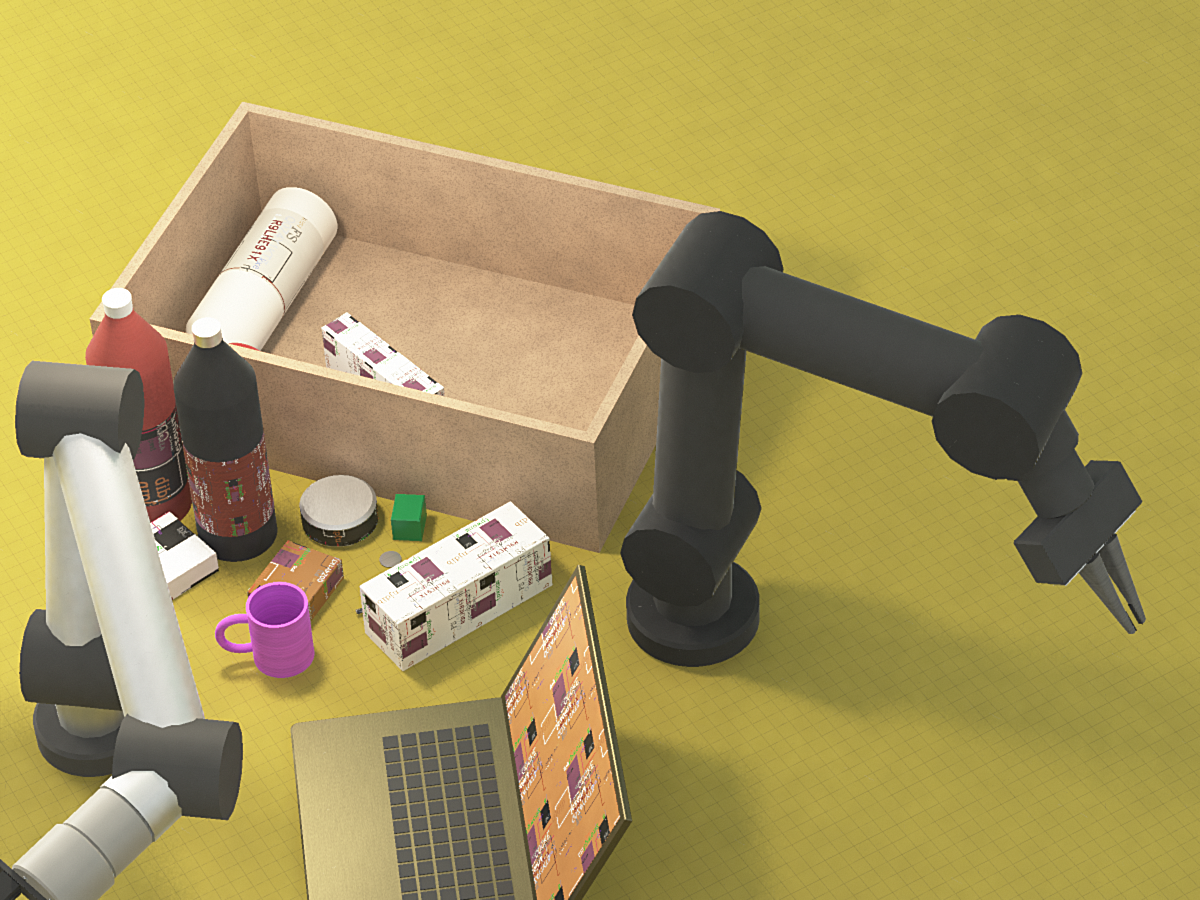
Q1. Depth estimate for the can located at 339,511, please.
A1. The distance between the camera and the can located at 339,511 comes out to 3.87 m.

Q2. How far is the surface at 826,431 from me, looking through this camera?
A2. The z-distance from the camera to the surface at 826,431 is 3.98 m.

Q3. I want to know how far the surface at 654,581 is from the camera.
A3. Measured from the camera, the surface at 654,581 is 3.67 m away.

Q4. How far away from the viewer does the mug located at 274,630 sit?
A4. The scene depth at the mug located at 274,630 is 3.69 m.

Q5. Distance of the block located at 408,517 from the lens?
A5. The image puts the block located at 408,517 at a depth of 3.86 m.

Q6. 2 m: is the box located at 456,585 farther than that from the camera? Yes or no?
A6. yes

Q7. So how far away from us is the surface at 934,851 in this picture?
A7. Seen from the camera, the surface at 934,851 lies at a depth of 3.55 m.

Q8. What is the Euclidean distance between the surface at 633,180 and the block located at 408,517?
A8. distance from the surface at 633,180 to the block located at 408,517 is roughly 0.65 m

